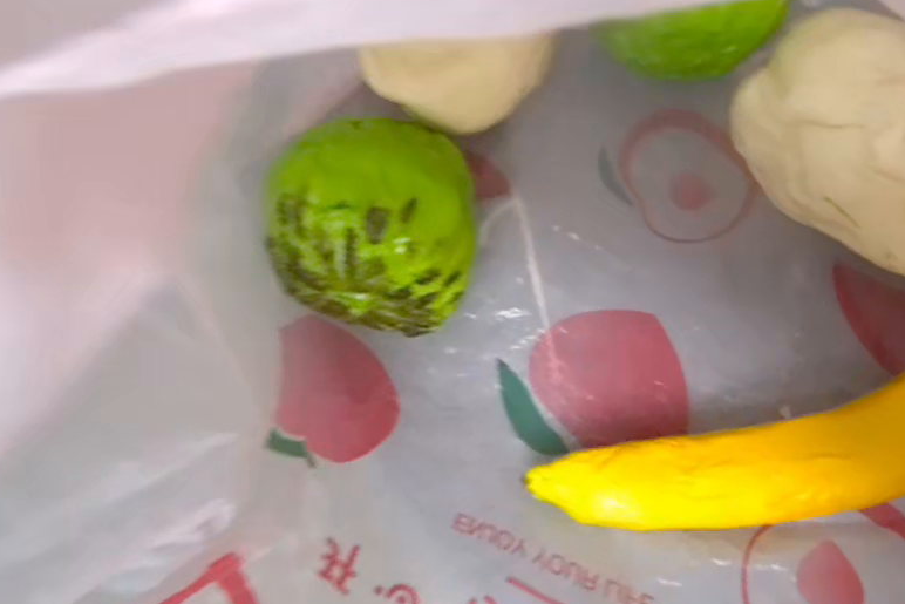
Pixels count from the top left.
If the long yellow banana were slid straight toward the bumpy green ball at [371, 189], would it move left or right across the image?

left

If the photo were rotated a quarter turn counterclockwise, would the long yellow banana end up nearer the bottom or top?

top

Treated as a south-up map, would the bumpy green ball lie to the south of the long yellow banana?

yes

